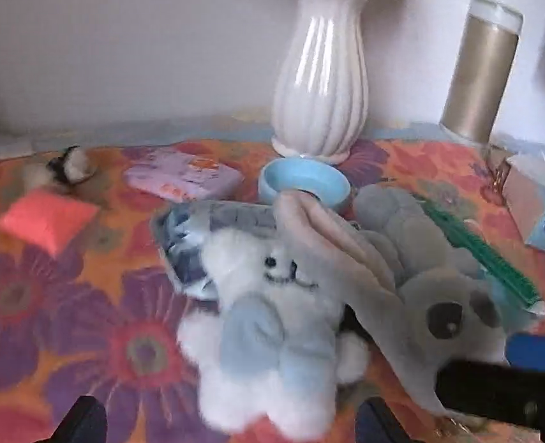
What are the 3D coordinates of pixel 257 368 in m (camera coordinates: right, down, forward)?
(-0.005, 0.056, 0.144)

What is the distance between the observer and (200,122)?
392 mm

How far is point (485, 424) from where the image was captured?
6.63 inches

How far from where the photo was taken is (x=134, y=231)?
0.25 metres

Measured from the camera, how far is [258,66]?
40.1 centimetres

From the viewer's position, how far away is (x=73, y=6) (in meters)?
0.30

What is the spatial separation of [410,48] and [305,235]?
1.271ft

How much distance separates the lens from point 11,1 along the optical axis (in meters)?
0.27

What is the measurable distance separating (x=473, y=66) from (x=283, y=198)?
407 millimetres

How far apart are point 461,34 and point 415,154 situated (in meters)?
0.20

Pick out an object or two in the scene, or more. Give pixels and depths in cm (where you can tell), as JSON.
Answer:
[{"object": "small pale-blue bowl", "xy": [302, 183]}, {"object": "ribbed white ceramic vase", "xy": [318, 82], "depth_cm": 29.8}, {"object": "fluffy white-and-pale-blue plush toy", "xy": [270, 343], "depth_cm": 14.6}]

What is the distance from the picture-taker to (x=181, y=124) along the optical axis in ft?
1.26

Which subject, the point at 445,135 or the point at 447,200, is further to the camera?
the point at 445,135

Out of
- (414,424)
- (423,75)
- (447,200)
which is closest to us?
(414,424)

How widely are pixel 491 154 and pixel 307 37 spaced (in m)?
0.26

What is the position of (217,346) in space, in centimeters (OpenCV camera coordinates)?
(-2.2, 5.0, 15.0)

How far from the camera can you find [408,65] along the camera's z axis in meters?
0.45

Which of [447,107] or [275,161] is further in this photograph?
[447,107]
